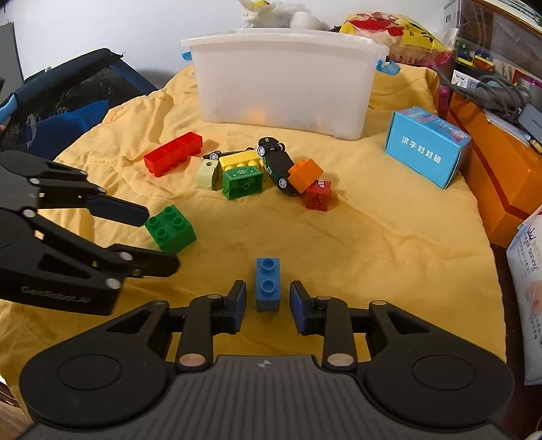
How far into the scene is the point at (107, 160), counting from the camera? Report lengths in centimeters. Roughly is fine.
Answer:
about 28 cm
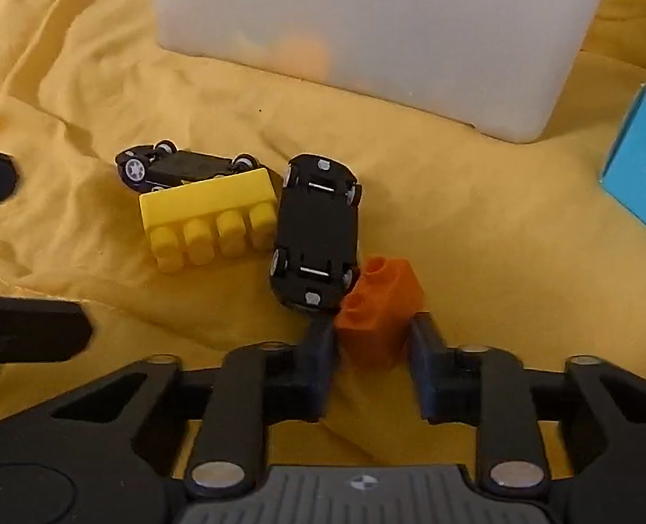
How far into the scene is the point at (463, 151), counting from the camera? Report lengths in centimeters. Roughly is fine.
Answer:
about 23 cm
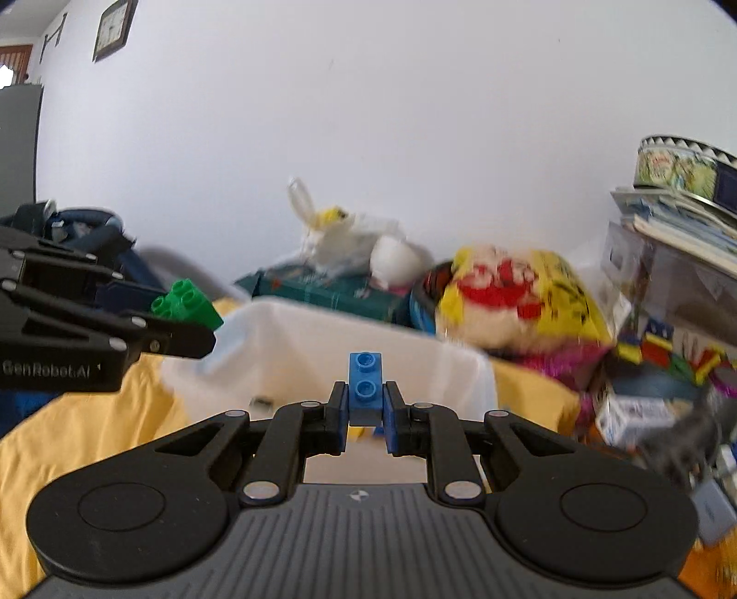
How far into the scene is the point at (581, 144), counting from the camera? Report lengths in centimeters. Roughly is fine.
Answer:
about 47 cm
